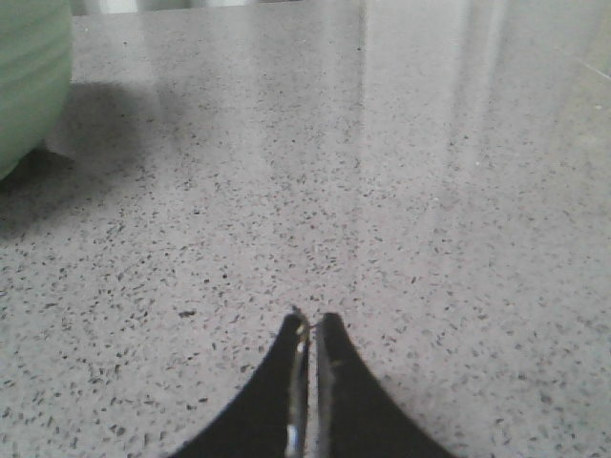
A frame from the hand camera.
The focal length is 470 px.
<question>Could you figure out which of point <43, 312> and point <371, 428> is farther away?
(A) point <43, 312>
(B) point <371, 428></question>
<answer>A</answer>
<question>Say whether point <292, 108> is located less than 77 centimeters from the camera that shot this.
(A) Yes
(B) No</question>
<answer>A</answer>
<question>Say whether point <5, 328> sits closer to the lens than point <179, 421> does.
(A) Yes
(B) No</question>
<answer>B</answer>
